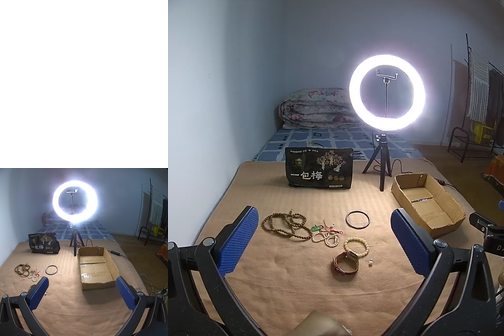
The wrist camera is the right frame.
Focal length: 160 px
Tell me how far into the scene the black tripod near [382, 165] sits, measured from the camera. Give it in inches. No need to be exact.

23 inches

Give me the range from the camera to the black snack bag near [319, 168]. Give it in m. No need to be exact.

0.56 meters

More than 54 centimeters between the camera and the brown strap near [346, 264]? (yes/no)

no

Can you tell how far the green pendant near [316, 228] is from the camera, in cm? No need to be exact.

42 centimeters

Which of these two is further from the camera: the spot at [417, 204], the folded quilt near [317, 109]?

the folded quilt near [317, 109]

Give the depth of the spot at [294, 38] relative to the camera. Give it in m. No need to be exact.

1.23 meters

